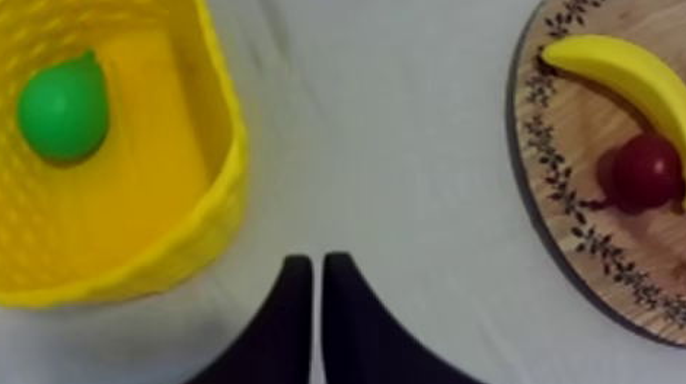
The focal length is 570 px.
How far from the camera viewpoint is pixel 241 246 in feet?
1.24

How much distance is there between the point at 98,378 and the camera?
357 millimetres

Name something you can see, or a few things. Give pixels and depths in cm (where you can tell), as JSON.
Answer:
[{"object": "pear", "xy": [63, 109], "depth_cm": 34.9}, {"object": "yellow basket", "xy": [216, 98]}]

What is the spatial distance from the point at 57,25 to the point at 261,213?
211mm

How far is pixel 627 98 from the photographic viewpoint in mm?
376

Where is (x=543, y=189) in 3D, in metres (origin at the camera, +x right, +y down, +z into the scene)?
(0.133, -0.001, 0.357)

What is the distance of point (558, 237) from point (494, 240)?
43mm

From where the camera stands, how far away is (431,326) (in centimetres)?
35.3

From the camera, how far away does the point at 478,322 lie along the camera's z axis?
0.35 m

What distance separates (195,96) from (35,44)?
135 millimetres

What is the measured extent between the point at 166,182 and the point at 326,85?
135 millimetres

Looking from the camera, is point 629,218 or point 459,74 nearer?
point 629,218

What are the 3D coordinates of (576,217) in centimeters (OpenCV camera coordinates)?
(15.5, 1.8, 35.2)

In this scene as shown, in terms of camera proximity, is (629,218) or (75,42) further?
(75,42)

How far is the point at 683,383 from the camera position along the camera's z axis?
0.32 meters

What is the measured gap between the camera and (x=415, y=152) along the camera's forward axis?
1.268 ft

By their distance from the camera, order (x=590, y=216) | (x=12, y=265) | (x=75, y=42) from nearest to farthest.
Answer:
(x=12, y=265)
(x=590, y=216)
(x=75, y=42)

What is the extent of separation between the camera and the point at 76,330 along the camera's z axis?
1.206 feet
